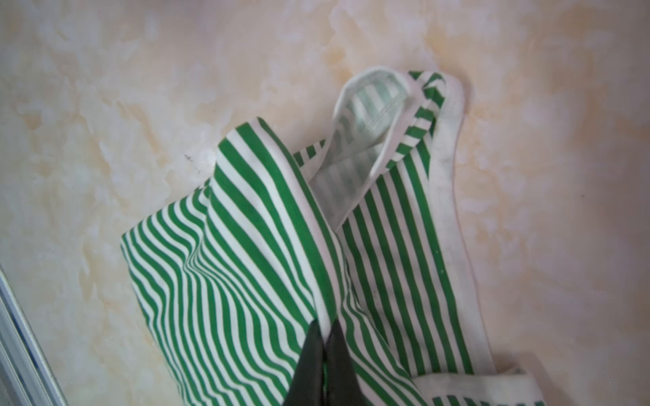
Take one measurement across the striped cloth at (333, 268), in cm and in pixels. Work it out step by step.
True size ≈ 23.2 cm
Edge pixels: (145, 317), (459, 236)
Size in pixels = √((459 - 145)² + (317 - 236)²) = 324 px
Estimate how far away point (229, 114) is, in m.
0.153
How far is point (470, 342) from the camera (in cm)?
13.6
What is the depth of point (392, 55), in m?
0.129
